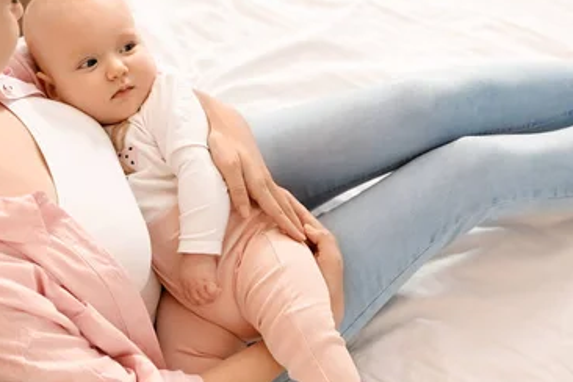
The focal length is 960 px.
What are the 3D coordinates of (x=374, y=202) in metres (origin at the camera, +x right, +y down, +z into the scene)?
(0.11, 0.01, 1.19)

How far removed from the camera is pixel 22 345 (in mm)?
895

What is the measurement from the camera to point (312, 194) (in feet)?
4.16

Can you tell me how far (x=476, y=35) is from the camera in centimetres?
147

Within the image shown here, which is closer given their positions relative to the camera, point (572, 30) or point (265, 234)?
point (265, 234)

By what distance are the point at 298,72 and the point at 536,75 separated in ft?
1.18

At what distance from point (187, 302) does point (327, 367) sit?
7.6 inches

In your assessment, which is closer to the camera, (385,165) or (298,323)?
(298,323)

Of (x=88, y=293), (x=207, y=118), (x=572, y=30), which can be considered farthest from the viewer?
(x=572, y=30)

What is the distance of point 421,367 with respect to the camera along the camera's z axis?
3.90 ft

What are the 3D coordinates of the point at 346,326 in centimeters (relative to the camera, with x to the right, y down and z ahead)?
(7, 17, 118)

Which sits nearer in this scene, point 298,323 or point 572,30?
point 298,323

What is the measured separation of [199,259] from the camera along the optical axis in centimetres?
110

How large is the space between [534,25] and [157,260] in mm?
715

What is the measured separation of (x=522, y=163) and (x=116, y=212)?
510 mm

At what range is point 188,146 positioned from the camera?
3.70ft

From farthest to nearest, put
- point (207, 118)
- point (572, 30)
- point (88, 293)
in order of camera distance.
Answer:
point (572, 30) → point (207, 118) → point (88, 293)

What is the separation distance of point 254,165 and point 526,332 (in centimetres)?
39

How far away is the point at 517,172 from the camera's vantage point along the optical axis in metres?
1.20

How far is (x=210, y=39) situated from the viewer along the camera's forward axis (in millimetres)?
1525

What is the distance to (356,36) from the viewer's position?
4.91ft

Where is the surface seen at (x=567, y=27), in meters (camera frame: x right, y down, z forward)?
(0.43, -0.25, 1.47)

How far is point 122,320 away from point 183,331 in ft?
0.44
